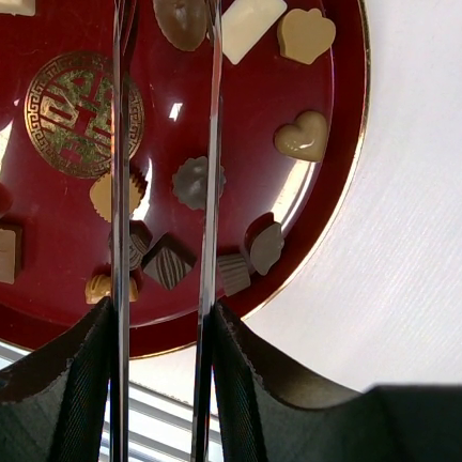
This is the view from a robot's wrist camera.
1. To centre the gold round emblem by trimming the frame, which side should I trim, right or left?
right
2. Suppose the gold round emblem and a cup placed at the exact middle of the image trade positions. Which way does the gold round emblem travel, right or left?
right
